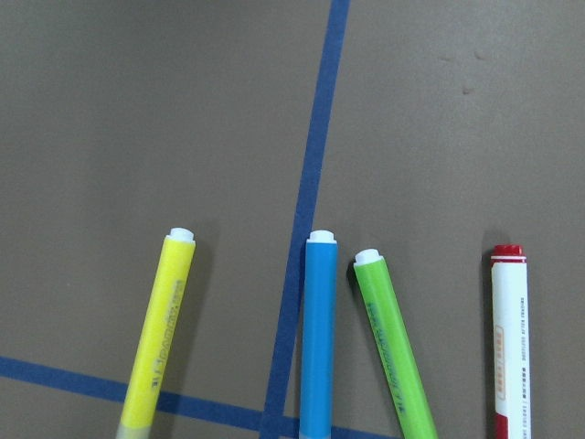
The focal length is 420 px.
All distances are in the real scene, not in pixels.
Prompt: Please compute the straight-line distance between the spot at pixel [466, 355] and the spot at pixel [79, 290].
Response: around 8.0 inches

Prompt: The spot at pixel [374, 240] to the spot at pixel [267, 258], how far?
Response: around 2.2 inches

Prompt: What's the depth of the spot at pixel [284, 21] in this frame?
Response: around 9.2 inches

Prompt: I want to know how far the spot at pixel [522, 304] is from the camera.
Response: around 7.8 inches

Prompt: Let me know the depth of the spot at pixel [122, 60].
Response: around 9.3 inches

